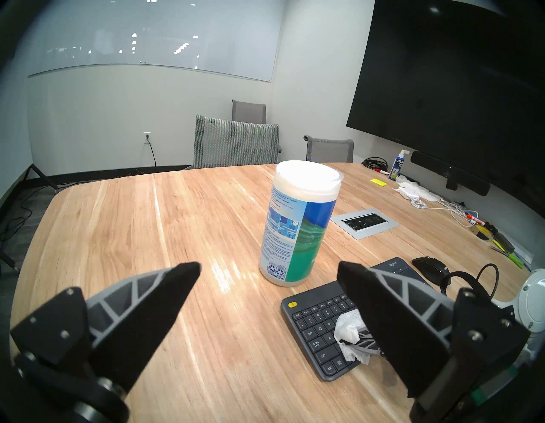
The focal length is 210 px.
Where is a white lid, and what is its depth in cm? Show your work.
Position in the image: (309, 181)
Endpoints: (276, 173), (339, 188)
Size in the image = sqrt((339 - 276)**2 + (188 - 173)**2) = 65 px
Actual size ~ 9.5 cm
Depth = focal length * actual size / size in the image = 210 * 9.5 / 65 = 30.7 cm
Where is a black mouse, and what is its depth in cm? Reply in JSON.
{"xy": [434, 269], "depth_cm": 45.2}
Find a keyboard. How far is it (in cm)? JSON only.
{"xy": [311, 312], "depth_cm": 32.4}
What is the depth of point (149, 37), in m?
1.65
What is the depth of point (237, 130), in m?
1.07
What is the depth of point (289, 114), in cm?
228.8
